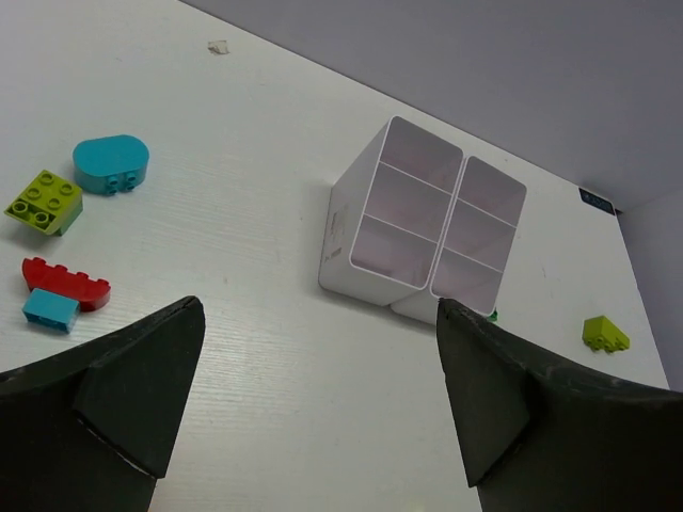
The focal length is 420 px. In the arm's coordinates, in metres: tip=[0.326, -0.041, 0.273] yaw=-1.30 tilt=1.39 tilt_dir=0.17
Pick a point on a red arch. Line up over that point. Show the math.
Red arch: pixel (66, 283)
Going straight down, the gripper lands at: (179, 405)
Error right in the picture ≈ -0.104 m
Error up in the picture ≈ 0.079 m
Picture right, in the arm's axes = (cos(yaw), sin(yaw)) = (cos(-1.30), sin(-1.30)) = (0.267, -0.964)
Picture up, in the arm's axes = (-sin(yaw), cos(yaw)) = (0.964, 0.267)
Move = error right * picture right + error up * picture up = -0.104 * (0.267, -0.964) + 0.079 * (0.964, 0.267) = (0.048, 0.121) m
Target = tip + move = (0.326, -0.041) + (0.048, 0.121) = (0.374, 0.080) m
Distance to move = sqrt(0.048^2 + 0.121^2) = 0.130 m
Lined up before the move (within 0.02 m)? 0.130 >= 0.02, so no
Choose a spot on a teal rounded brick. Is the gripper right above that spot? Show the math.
Teal rounded brick: pixel (110, 163)
Going straight down, the gripper lands at: (179, 405)
Error right in the picture ≈ -0.100 m
Error up in the picture ≈ 0.194 m
Picture right, in the arm's axes = (cos(yaw), sin(yaw)) = (cos(-1.30), sin(-1.30)) = (0.267, -0.964)
Picture up, in the arm's axes = (-sin(yaw), cos(yaw)) = (0.964, 0.267)
Move = error right * picture right + error up * picture up = -0.100 * (0.267, -0.964) + 0.194 * (0.964, 0.267) = (0.160, 0.148) m
Target = tip + move = (0.326, -0.041) + (0.160, 0.148) = (0.486, 0.107) m
Distance to move = sqrt(0.160^2 + 0.148^2) = 0.218 m
Lined up (within 0.02 m)? 0.218 >= 0.02, so no
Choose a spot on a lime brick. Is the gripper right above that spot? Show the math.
Lime brick: pixel (43, 201)
Going straight down, the gripper lands at: (179, 405)
Error right in the picture ≈ -0.136 m
Error up in the picture ≈ 0.138 m
Picture right, in the arm's axes = (cos(yaw), sin(yaw)) = (cos(-1.30), sin(-1.30)) = (0.267, -0.964)
Picture up, in the arm's axes = (-sin(yaw), cos(yaw)) = (0.964, 0.267)
Move = error right * picture right + error up * picture up = -0.136 * (0.267, -0.964) + 0.138 * (0.964, 0.267) = (0.097, 0.168) m
Target = tip + move = (0.326, -0.041) + (0.097, 0.168) = (0.423, 0.127) m
Distance to move = sqrt(0.097^2 + 0.168^2) = 0.194 m
Lined up (within 0.02 m)? 0.194 >= 0.02, so no
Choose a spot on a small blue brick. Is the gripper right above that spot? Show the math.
Small blue brick: pixel (50, 309)
Going straight down, the gripper lands at: (179, 405)
Error right in the picture ≈ -0.109 m
Error up in the picture ≈ 0.056 m
Picture right, in the arm's axes = (cos(yaw), sin(yaw)) = (cos(-1.30), sin(-1.30)) = (0.267, -0.964)
Picture up, in the arm's axes = (-sin(yaw), cos(yaw)) = (0.964, 0.267)
Move = error right * picture right + error up * picture up = -0.109 * (0.267, -0.964) + 0.056 * (0.964, 0.267) = (0.025, 0.120) m
Target = tip + move = (0.326, -0.041) + (0.025, 0.120) = (0.351, 0.079) m
Distance to move = sqrt(0.025^2 + 0.120^2) = 0.123 m
Lined up (within 0.02 m)? 0.123 >= 0.02, so no
